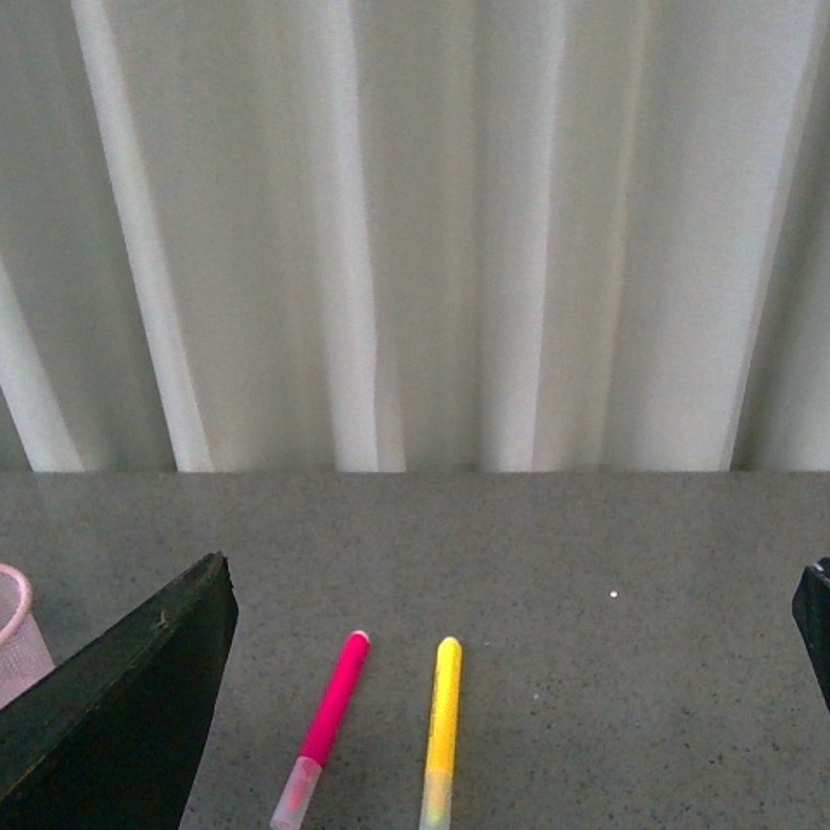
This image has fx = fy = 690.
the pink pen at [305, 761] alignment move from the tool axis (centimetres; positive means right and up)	-8.6, -27.7
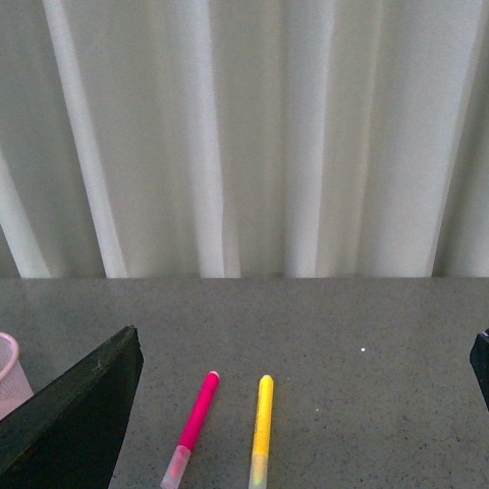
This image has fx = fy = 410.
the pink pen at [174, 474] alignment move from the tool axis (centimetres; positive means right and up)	-9.0, -28.2
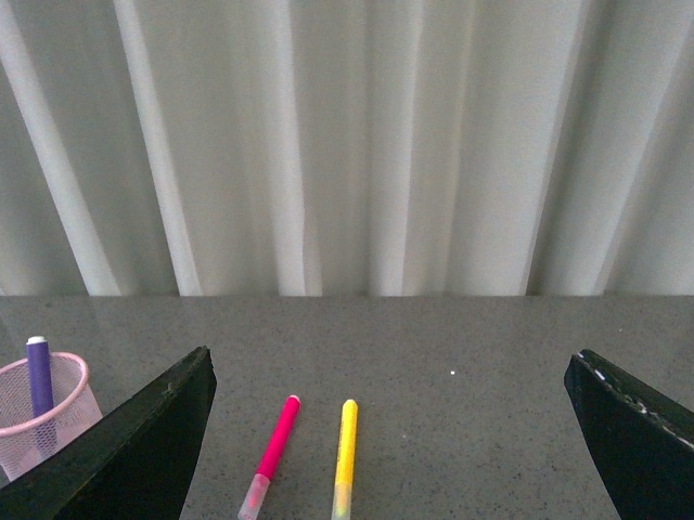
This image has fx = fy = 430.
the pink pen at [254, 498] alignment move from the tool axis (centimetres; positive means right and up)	-8.7, -28.0
